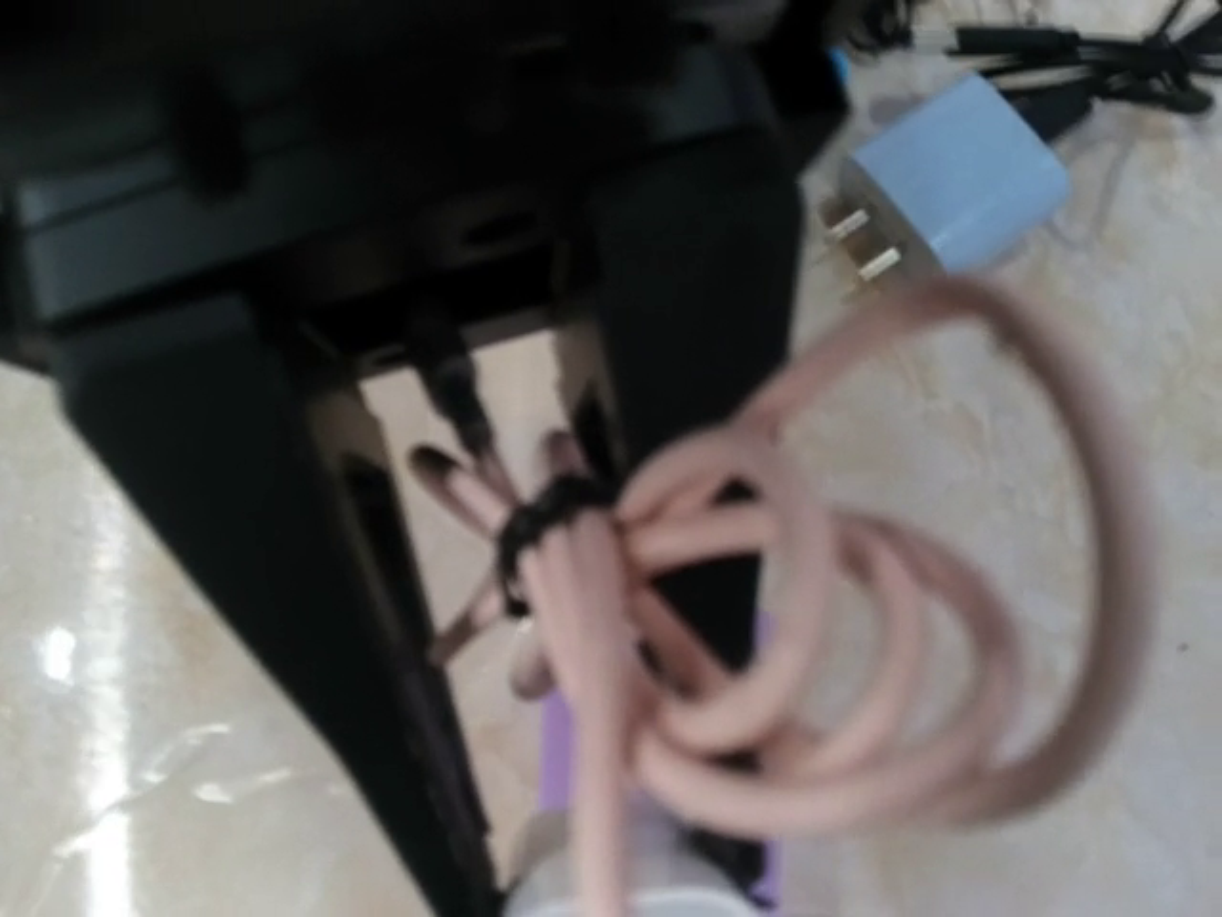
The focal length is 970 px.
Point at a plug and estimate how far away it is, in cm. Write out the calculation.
Position in the image: (944, 190)
Opposite edges: (852, 256), (1031, 128)
Size in pixels = √((1031 - 852)² + (256 - 128)²) = 220 px
Actual size ≈ 5.6 cm
Distance from the camera = focal length · actual size / size in pixels = 970 · 5.6 / 220 = 24.7 cm
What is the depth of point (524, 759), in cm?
21.3
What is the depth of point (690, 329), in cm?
8.5
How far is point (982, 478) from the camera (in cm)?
23.5
